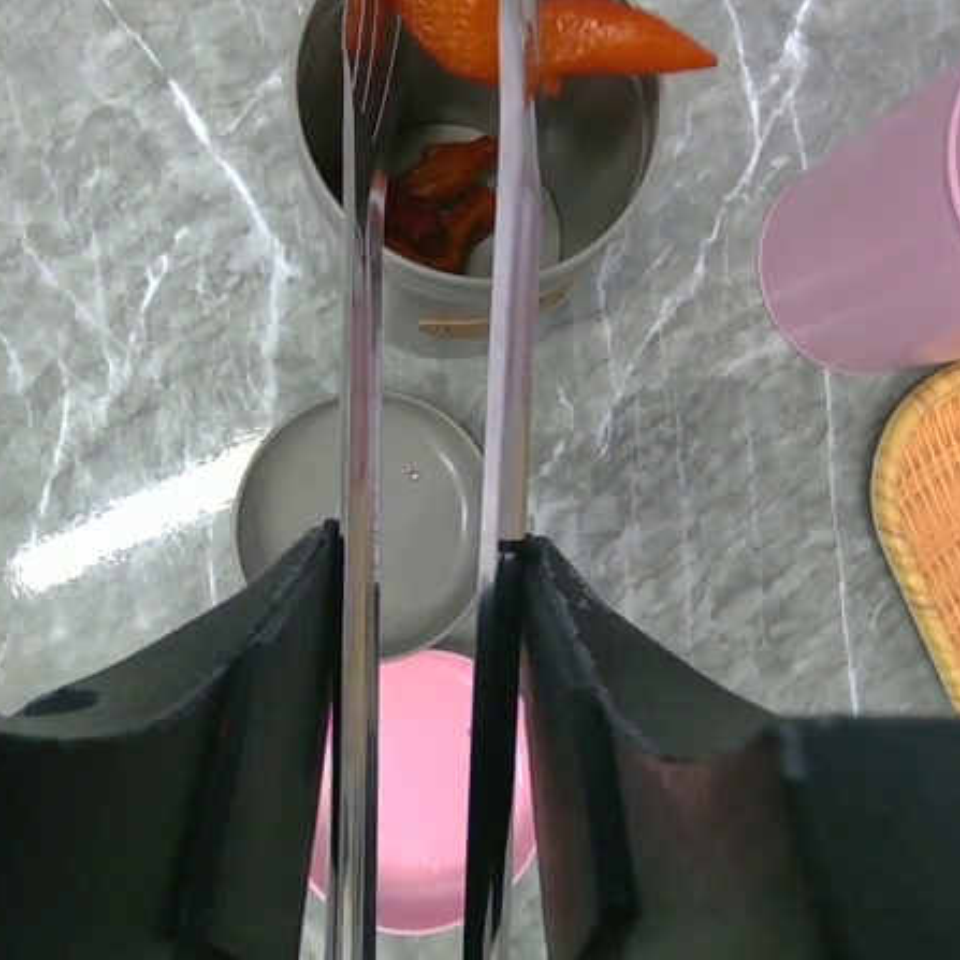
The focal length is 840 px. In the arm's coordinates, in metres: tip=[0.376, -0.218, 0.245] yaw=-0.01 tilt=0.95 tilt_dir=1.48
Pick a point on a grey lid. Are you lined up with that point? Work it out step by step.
Grey lid: pixel (430, 471)
Where the gripper would land if lowered vertically: (396, 523)
Error right in the picture ≈ 0.015 m
Error up in the picture ≈ 0.023 m
Picture right, in the arm's axes = (cos(yaw), sin(yaw)) = (cos(-0.01), sin(-0.01)) = (1.000, -0.010)
Picture up, in the arm's axes = (-sin(yaw), cos(yaw)) = (0.010, 1.000)
Move = error right × picture right + error up × picture up = 0.015 × (1.000, -0.010) + 0.023 × (0.010, 1.000) = (0.015, 0.023) m
Goal = tip + move = (0.376, -0.218) + (0.015, 0.023) = (0.391, -0.195) m
Length of the move = √(0.015² + 0.023²) = 0.027 m
Lined up (within 0.02 m)? 0.027 ≥ 0.02, so no
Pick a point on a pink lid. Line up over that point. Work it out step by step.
Pink lid: pixel (424, 690)
Where the gripper would land if lowered vertically: (396, 523)
Error right in the picture ≈ 0.014 m
Error up in the picture ≈ -0.072 m
Picture right, in the arm's axes = (cos(yaw), sin(yaw)) = (cos(-0.01), sin(-0.01)) = (1.000, -0.010)
Picture up, in the arm's axes = (-sin(yaw), cos(yaw)) = (0.010, 1.000)
Move = error right × picture right + error up × picture up = 0.014 × (1.000, -0.010) + (-0.072) × (0.010, 1.000) = (0.013, -0.072) m
Goal = tip + move = (0.376, -0.218) + (0.013, -0.072) = (0.389, -0.290) m
Length of the move = √(0.013² + (-0.072)²) = 0.073 m
Lined up before moving (within 0.02 m)? 0.073 ≥ 0.02, so no
